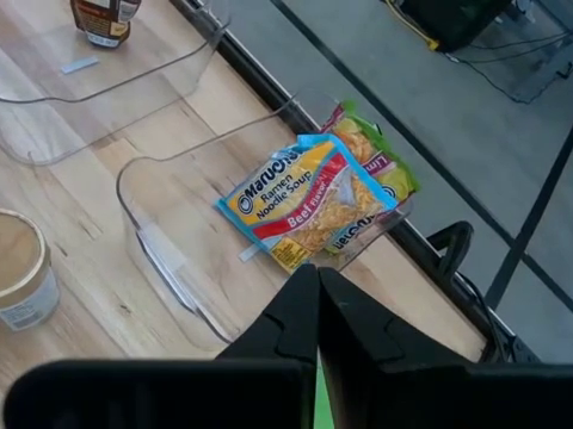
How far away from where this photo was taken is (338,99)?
6.592 ft

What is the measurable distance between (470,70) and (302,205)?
2.85 m

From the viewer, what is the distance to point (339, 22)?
235.0 cm

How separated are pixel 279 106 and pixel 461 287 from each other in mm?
333

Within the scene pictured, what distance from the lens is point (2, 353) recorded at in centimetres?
29.3

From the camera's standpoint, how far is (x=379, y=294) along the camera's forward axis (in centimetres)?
45.9

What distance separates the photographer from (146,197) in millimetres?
395

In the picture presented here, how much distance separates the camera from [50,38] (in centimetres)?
43.1

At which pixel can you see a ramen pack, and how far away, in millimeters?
[312,203], 369 millimeters

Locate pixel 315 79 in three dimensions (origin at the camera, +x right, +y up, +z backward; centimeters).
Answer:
(15.1, 70.2, -201.4)

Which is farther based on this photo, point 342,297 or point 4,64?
point 4,64

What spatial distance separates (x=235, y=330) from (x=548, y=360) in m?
1.97

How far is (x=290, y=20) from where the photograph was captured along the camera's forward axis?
2165mm

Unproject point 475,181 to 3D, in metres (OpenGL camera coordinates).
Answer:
(1.053, 0.183, -2.165)

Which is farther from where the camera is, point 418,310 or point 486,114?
point 486,114

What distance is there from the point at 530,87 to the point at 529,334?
75.52 inches

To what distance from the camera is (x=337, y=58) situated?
2.17m

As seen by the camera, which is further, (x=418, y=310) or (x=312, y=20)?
(x=312, y=20)
